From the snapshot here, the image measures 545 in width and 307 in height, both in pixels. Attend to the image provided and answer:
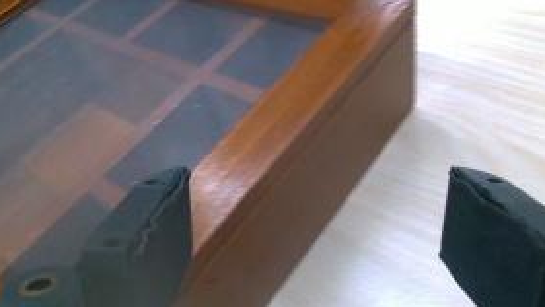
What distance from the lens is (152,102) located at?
0.189 m

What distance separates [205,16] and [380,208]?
13.1cm

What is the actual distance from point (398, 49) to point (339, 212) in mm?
75

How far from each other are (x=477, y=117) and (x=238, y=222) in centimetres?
13.4

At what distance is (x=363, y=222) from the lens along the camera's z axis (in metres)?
0.181

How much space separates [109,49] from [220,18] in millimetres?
61

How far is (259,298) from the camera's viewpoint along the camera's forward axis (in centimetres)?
15.9

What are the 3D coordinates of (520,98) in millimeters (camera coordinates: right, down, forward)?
(119, -27, 201)

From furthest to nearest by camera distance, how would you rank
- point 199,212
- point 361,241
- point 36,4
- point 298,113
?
1. point 36,4
2. point 361,241
3. point 298,113
4. point 199,212

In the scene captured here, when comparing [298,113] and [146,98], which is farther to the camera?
[146,98]

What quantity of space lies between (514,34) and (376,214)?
13.6cm

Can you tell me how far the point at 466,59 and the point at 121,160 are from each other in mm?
182

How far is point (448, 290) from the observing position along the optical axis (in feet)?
0.505

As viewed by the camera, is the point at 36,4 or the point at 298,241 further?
the point at 36,4

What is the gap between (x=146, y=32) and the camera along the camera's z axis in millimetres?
226

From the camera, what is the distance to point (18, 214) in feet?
0.535

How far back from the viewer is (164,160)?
0.545 feet

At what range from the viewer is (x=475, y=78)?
0.217 meters

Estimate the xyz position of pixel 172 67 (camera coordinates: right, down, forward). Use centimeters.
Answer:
(-4.7, -4.0, 20.1)

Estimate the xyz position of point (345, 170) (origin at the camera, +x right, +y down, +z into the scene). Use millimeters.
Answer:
(31, 7, 179)

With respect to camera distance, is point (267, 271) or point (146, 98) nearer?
point (267, 271)

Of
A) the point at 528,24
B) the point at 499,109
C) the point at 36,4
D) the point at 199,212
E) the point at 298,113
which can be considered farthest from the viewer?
the point at 36,4

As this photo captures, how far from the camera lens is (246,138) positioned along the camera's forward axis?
14.2cm
